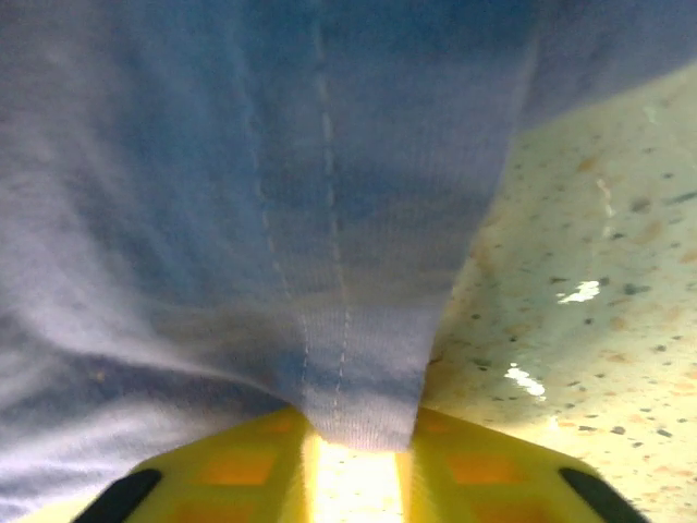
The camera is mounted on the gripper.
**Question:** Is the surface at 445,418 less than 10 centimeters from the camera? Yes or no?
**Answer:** yes

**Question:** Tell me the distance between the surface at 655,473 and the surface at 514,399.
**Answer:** Around 4.1 centimeters, point to point.

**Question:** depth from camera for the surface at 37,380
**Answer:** Approximately 8.7 centimeters.

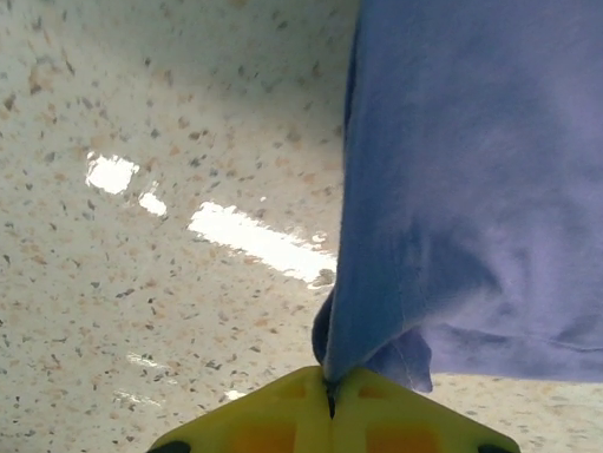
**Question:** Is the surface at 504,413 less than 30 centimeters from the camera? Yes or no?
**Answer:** yes

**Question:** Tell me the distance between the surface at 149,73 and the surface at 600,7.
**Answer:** Around 12.6 centimeters, point to point.

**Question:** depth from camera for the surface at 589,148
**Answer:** Approximately 13.8 centimeters.

